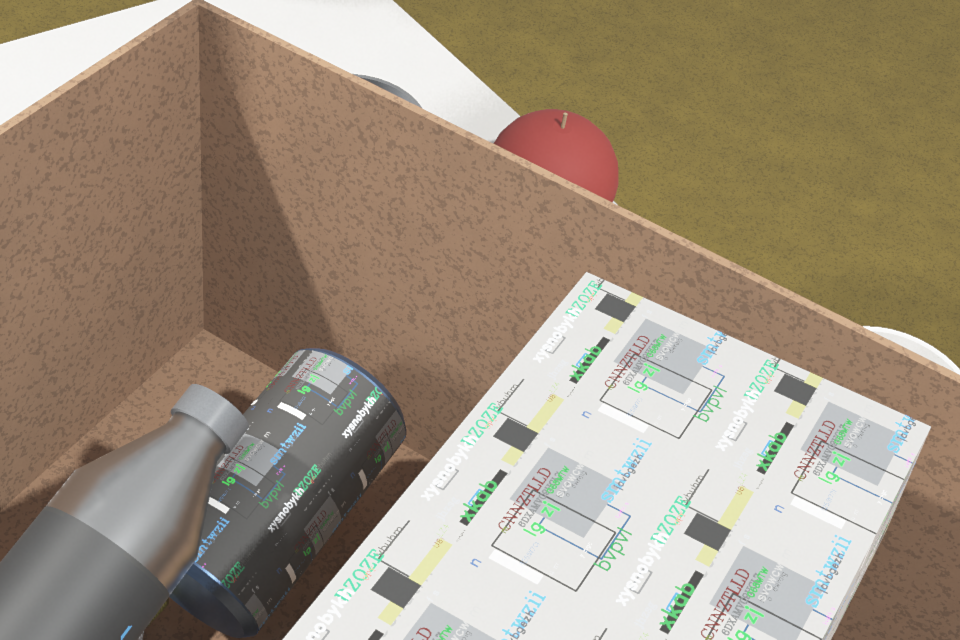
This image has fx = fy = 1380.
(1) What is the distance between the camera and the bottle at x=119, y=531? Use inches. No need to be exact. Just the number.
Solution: 20
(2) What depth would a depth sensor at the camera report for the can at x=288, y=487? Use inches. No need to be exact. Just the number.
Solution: 23
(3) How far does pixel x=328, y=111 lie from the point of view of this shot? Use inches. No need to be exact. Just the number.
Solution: 24
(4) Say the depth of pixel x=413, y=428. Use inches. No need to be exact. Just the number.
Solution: 29
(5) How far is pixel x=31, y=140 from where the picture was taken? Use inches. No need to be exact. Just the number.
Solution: 22
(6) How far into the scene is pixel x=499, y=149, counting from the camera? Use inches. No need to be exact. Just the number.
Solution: 23
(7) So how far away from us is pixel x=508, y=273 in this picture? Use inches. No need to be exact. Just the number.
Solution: 24
